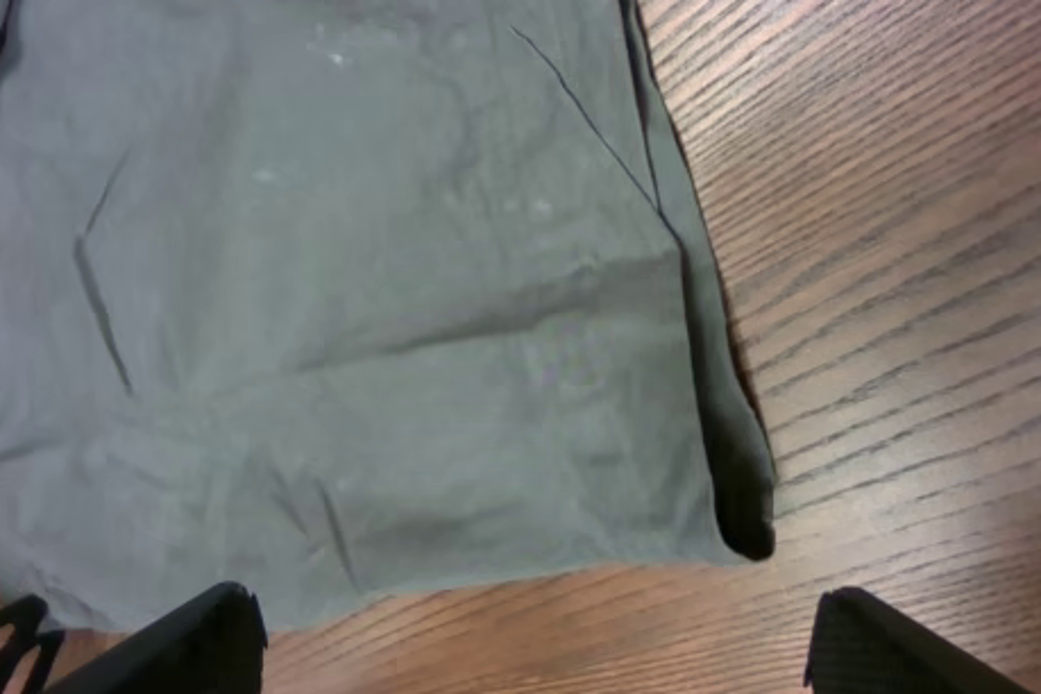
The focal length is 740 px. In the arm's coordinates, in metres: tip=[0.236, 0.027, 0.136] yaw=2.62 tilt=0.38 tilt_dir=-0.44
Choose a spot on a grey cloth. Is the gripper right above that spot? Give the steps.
Grey cloth: pixel (302, 354)
Where the gripper would land: (721, 269)
Error right in the image ≈ -0.163 m
Error up in the image ≈ -0.060 m
Image right, in the arm's axes = (cos(yaw), sin(yaw)) = (cos(2.62), sin(2.62)) = (-0.867, 0.498)
Image up, in the arm's axes = (-sin(yaw), cos(yaw)) = (-0.498, -0.867)
Move = error right × image right + error up × image up = -0.163 × (-0.867, 0.498) + (-0.060) × (-0.498, -0.867) = (0.171, -0.029) m
Target = tip + move = (0.236, 0.027) + (0.171, -0.029) = (0.407, -0.002) m
Distance to move = √(0.171² + (-0.029)²) = 0.173 m
Lined up (within 0.02 m)? 0.173 ≥ 0.02, so no
